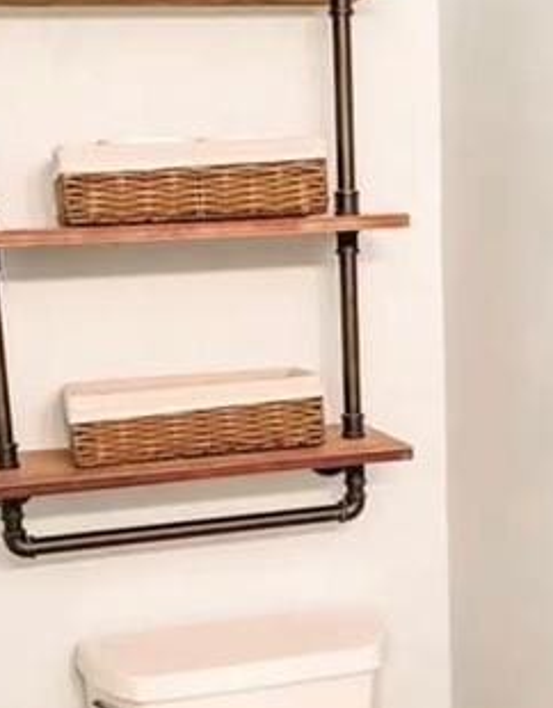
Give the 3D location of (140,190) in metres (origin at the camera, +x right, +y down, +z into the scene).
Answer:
(-0.19, -0.22, 1.68)

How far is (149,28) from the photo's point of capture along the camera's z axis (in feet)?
6.10

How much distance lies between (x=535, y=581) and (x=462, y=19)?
85cm

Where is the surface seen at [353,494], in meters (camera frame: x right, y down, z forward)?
(0.12, 0.23, 1.90)

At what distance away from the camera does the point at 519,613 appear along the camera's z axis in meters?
1.77

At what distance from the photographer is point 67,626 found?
1.87 meters

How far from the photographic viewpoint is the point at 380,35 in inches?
76.6

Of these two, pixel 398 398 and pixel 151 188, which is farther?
pixel 398 398

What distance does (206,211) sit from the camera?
66.9 inches

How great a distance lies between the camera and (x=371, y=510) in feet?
6.54

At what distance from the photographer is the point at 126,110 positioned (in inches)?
73.2

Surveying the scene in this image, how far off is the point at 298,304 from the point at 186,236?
32 centimetres

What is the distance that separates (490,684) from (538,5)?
3.37 ft

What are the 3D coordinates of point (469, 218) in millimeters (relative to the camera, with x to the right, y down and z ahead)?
(300, -208, 1874)

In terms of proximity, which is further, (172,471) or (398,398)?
(398,398)

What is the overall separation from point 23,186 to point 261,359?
0.45 meters

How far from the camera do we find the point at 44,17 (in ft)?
5.95

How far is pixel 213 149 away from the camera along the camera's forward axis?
5.60ft

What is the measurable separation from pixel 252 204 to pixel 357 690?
75 centimetres

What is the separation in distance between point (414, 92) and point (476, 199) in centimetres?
24
